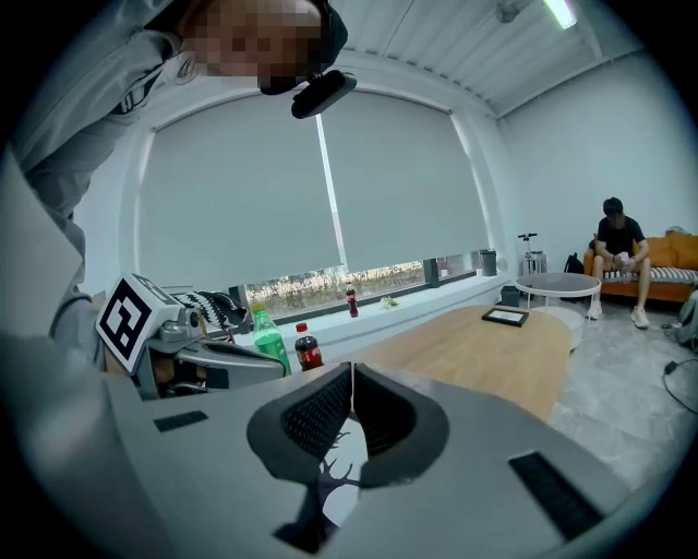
**distance camera pixel 460,171
Tell me briefly.**
It's roughly 153 centimeters from the lens.

**In this picture, how far from the camera is pixel 491,230? Tell me briefly.**
Estimated at 163 centimeters.

**How much distance separates the camera from pixel 389,133? Tell me briefly.**
129 centimeters from the camera.

**What depth would a depth sensor at the camera report for pixel 217,287? Tell me briefly.**
Around 104 centimeters.

**Work out how far pixel 373,285 is from the camera's viewpoint. Tell me briefly.**
Roughly 148 centimeters from the viewpoint.

**Less than 80 centimeters from the camera: is that where pixel 345,344 is? (yes/no)**
no

**From where this photo was taken, how far away is pixel 233,229? Tell me briefly.**
Close to 104 centimeters.

